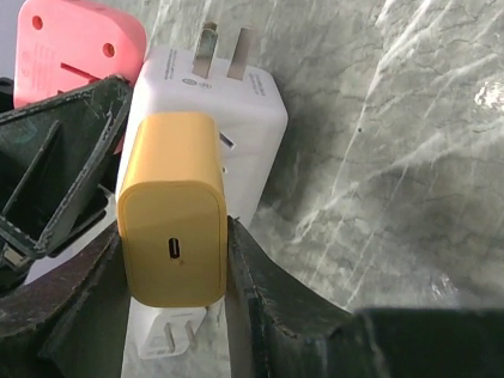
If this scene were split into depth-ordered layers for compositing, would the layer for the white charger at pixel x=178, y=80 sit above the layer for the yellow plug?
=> no
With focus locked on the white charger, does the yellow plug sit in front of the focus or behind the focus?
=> in front of the focus
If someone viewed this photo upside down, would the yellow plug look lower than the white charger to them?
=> no
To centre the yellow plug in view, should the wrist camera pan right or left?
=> left
